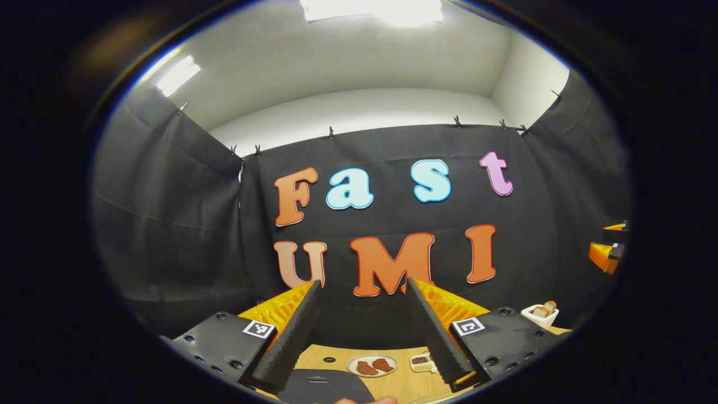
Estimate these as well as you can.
I need to know: is the point at [377, 322] over 1400 mm from the camera?
no

How far is the point at [446, 275] from me, looking through this camera in mm?
657 mm

Which of the two, the point at [446, 106] or the point at [497, 270], is further from the camera?
the point at [446, 106]

I'd like the distance from the camera to the point at [446, 254]. (Unit: mm)
689 mm

